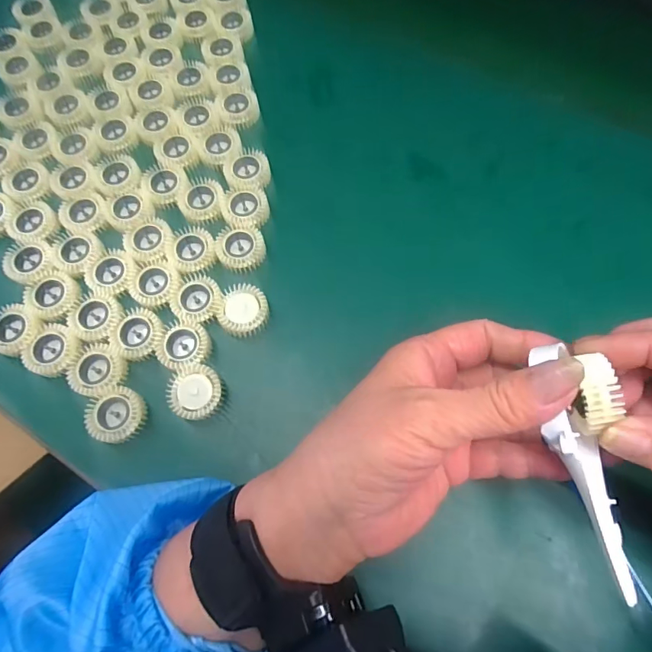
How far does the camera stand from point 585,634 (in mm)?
227

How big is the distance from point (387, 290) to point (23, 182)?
28.5cm

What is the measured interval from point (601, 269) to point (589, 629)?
0.21 metres

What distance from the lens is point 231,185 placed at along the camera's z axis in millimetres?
319

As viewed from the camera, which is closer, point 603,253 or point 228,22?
point 603,253

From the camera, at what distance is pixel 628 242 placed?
0.30 m

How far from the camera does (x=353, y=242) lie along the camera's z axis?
0.996 feet

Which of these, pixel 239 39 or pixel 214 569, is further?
pixel 239 39

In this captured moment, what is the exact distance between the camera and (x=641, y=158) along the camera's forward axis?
333mm

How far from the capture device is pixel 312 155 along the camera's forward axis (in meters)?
0.34

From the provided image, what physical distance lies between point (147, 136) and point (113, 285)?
4.93 inches

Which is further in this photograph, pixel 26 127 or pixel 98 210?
pixel 26 127

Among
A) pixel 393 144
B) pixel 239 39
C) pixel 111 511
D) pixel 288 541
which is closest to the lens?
pixel 288 541

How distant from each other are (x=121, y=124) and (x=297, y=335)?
22.2 cm

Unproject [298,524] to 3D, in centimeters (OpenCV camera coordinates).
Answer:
(-1.0, 7.6, 17.3)

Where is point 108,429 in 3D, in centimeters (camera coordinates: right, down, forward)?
(-12.7, 6.0, 26.3)

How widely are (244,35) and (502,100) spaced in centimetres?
22.0

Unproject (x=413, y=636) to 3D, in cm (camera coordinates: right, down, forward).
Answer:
(4.5, 16.0, 23.3)

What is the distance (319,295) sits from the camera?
0.29 m

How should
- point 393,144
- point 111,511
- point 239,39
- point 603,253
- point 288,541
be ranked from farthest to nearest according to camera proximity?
point 239,39 → point 393,144 → point 603,253 → point 111,511 → point 288,541

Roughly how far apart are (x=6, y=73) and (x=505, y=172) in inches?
16.07

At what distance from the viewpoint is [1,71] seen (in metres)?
0.38

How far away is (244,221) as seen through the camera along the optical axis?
309 millimetres
